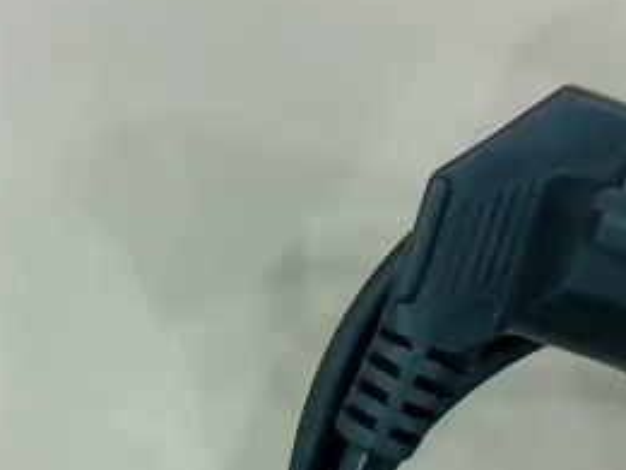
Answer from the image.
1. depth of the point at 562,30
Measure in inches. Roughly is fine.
7 inches
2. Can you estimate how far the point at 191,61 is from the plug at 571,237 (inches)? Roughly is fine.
4 inches
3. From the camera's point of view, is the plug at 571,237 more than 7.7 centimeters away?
yes
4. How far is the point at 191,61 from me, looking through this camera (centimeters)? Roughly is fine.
18 centimeters
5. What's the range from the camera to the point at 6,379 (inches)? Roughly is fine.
8 inches
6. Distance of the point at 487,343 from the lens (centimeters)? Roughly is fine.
12 centimeters
